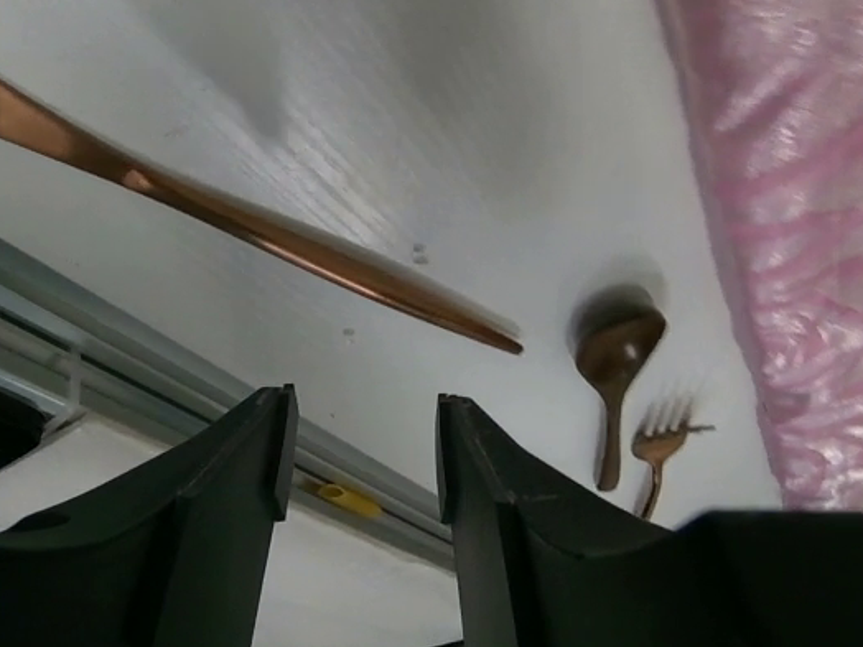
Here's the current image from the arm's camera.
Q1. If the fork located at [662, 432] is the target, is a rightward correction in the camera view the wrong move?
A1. No.

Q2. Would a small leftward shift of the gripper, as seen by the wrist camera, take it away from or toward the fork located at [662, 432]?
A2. Away from.

